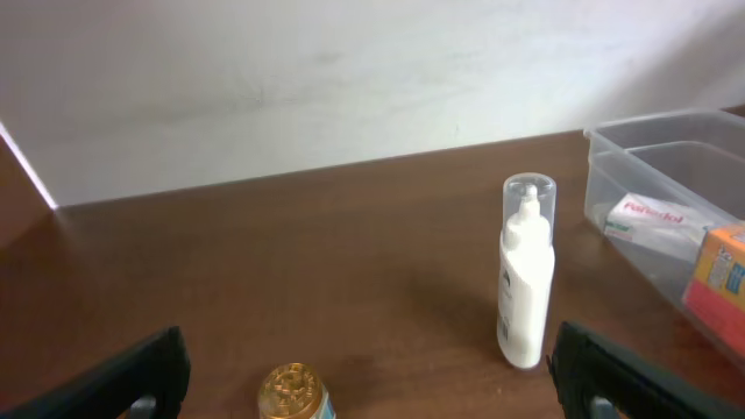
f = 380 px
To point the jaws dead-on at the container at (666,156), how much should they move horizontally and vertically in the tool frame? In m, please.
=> Shift 0.313 m right and 0.051 m down.
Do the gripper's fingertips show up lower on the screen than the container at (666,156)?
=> Yep.
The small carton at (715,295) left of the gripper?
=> Nope.
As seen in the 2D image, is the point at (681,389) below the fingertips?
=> Yep.
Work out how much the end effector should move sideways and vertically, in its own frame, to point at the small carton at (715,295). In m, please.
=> Shift 0.241 m right and 0.097 m down.
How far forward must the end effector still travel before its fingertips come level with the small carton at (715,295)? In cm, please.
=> I'd say 13.9 cm.
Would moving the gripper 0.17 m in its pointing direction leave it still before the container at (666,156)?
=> Yep.
